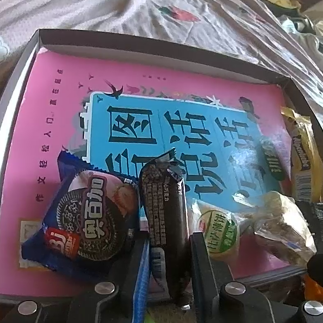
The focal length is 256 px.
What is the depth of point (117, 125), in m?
0.197
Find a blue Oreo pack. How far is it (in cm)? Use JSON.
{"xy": [87, 221], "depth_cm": 12.7}
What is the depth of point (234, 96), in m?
0.269
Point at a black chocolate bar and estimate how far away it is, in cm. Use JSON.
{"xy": [164, 209], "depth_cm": 11.2}
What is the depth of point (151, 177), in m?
0.117
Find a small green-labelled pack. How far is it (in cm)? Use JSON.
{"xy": [217, 230], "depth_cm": 14.6}
